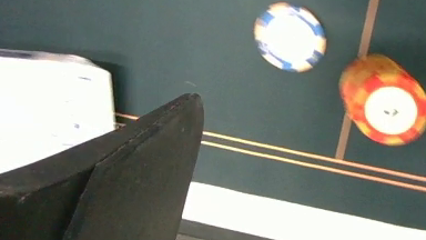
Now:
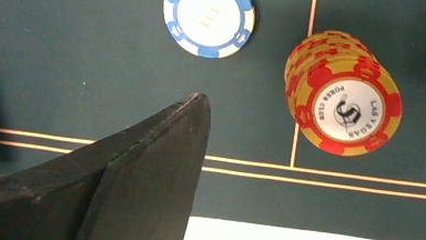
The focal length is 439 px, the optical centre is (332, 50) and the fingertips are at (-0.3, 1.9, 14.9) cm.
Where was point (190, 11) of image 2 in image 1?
[278, 36]
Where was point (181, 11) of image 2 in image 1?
[271, 34]
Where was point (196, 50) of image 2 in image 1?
[280, 64]
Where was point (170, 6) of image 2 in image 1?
[263, 29]
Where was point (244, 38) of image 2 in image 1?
[317, 58]
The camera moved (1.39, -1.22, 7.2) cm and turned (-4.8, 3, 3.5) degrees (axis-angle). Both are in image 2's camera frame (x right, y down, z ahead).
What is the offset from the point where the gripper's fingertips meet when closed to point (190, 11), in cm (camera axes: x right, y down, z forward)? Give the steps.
Match in image 1: (278, 36)
Lens distortion: small
Corrected for the turn = (278, 36) rotated by (4.8, -3, -3.5) degrees = (252, 3)
Disparity in x = 252 - 190 = 62 px
Pixels from centre = 252 - 332 = -80 px
Depth = (focal length × move right - pixels from centre × move ahead) / disparity = (439 × 1.39 - (-80) × 7.2) / 62 = (610.21 - (-576)) / 62 = 1186.21 / 62 = 19.1 cm
Right of the camera = (x - centre x) × depth / focal length = (190 - 332) × 19.1 / 439 = -6.2 cm
Down from the camera = (y - centre y) × depth / focal length = (11 - 50) × 19.1 / 439 = -1.7 cm
From the fingertips = (right, down, depth) - fingertips = (-6.2, -1.7, 19.1) - (-0.3, 1.9, 14.9) = (-5.9, -3.6, 4.2) cm
Between the fingers? no
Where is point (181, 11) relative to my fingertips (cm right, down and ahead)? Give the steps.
Match in image 1: (271, 34)
Lens distortion: small
Corrected for the turn = (271, 34) rotated by (4.8, -3, -3.5) degrees = (245, 1)
Disparity in x = 245 - 181 = 64 px
Pixels from centre = 245 - 332 = -87 px
Depth = (focal length × move right - pixels from centre × move ahead) / disparity = (439 × 1.39 - (-87) × 7.2) / 64 = (610.21 - (-626.4)) / 64 = 1236.61 / 64 = 19.3 cm
Right of the camera = (x - centre x) × depth / focal length = (181 - 332) × 19.3 / 439 = -6.6 cm
Down from the camera = (y - centre y) × depth / focal length = (11 - 50) × 19.3 / 439 = -1.7 cm
From the fingertips = (right, down, depth) - fingertips = (-6.6, -1.7, 19.3) - (-0.3, 1.9, 14.9) = (-6.3, -3.6, 4.4) cm
Between the fingers? no
